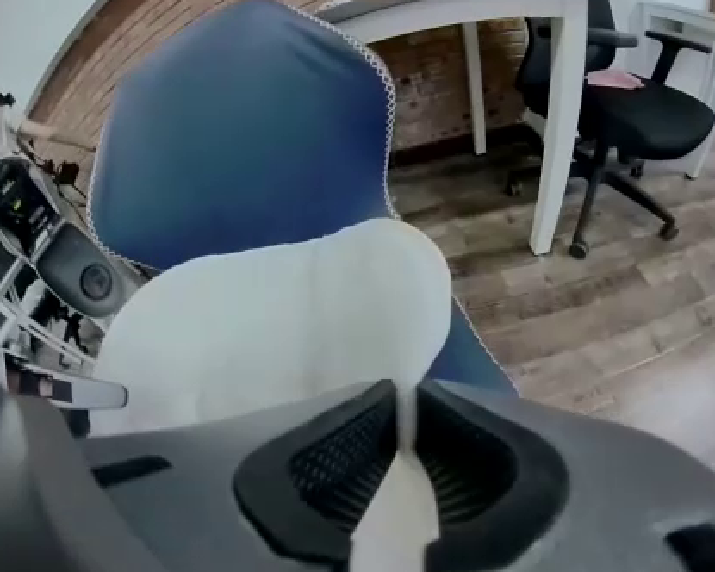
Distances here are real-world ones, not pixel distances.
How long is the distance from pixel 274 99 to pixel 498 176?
1.062m

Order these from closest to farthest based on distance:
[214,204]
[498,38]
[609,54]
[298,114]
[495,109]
[298,114] < [214,204] < [609,54] < [498,38] < [495,109]

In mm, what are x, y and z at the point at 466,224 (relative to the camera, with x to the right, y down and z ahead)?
(415, -233, 918)

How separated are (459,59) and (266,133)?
3.640 feet

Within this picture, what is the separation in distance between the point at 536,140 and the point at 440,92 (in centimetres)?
55.8

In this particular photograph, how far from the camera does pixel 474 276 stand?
2.580 feet

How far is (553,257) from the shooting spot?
27.49 inches

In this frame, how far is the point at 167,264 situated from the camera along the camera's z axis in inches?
15.68

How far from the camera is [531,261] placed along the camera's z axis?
72.9 centimetres

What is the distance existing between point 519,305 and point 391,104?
661 millimetres

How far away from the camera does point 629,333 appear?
19.00 inches

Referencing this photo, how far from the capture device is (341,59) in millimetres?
253

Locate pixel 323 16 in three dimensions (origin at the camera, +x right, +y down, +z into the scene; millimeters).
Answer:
(-76, -418, 288)

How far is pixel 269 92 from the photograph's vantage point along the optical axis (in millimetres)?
289

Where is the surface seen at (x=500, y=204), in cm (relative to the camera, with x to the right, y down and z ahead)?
(57.2, -32.6, 90.7)

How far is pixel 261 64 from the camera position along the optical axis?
27.0 cm

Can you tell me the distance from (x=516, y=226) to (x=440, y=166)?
56.8 centimetres

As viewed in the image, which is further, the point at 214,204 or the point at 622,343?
the point at 622,343

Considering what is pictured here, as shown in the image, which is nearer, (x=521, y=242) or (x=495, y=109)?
(x=521, y=242)

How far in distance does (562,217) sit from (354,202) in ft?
2.795

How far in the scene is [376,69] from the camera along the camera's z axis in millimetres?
245

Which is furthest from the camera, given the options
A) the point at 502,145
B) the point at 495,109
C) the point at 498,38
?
the point at 502,145

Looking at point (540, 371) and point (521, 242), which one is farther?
point (521, 242)
